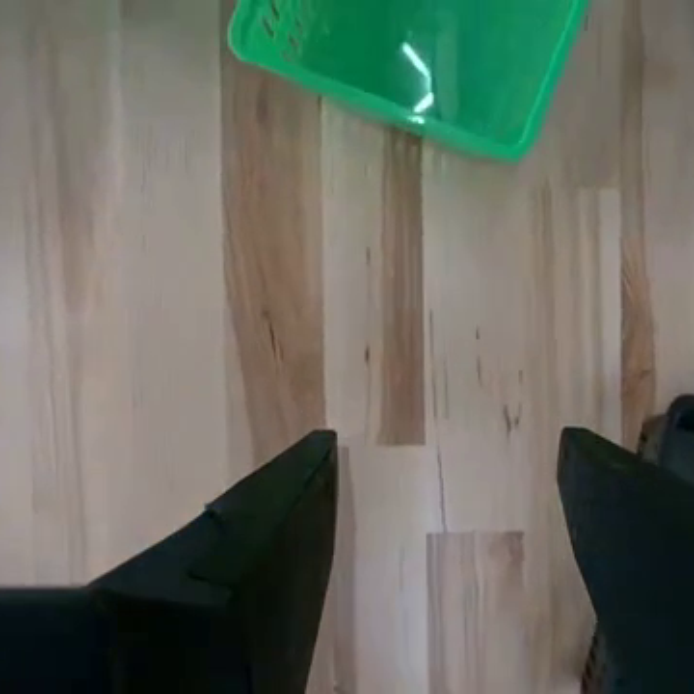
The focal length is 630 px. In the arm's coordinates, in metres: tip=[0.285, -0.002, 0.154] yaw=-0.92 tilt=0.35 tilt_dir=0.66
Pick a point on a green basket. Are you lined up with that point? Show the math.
Green basket: at (444, 66)
Spot straight below the gripper: (424, 396)
Gap right in the picture ≈ 0.008 m
Gap up in the picture ≈ 0.146 m
Picture right, in the arm's axes = (cos(yaw), sin(yaw)) = (cos(-0.92), sin(-0.92)) = (0.606, -0.796)
Picture up, in the arm's axes = (-sin(yaw), cos(yaw)) = (0.796, 0.606)
Move = gap right · picture right + gap up · picture up = 0.008 · (0.606, -0.796) + 0.146 · (0.796, 0.606) = (0.121, 0.082) m
Target = tip + move = (0.285, -0.002) + (0.121, 0.082) = (0.406, 0.080) m
Length of the move = √(0.121² + 0.082²) = 0.146 m
Lined up (within 0.02 m)? 0.146 ≥ 0.02, so no
